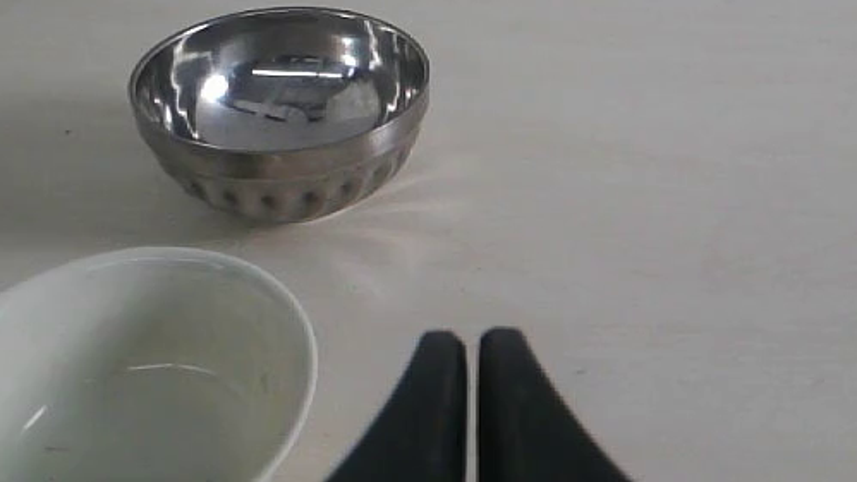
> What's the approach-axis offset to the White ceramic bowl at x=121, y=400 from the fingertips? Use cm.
About 16.3 cm along the axis.
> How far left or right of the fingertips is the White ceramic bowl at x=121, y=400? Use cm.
Best guess: 12.8 cm left.
